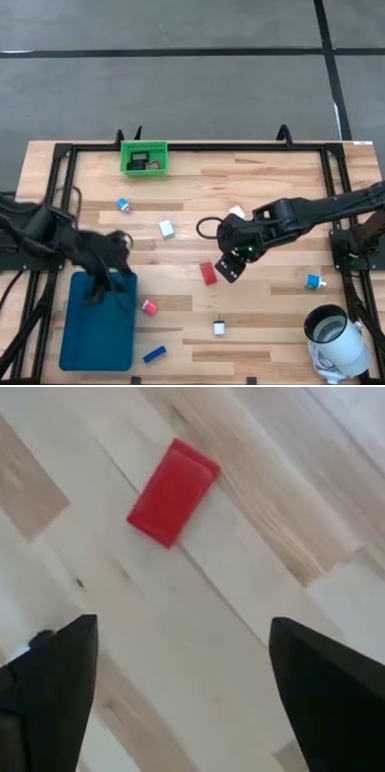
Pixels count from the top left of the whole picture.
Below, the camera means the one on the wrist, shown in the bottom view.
the red block at (173, 491) width, estimated	0.035m
the red block at (173, 491) actual length	0.061m
camera range to the red block at (173, 491)	0.260m
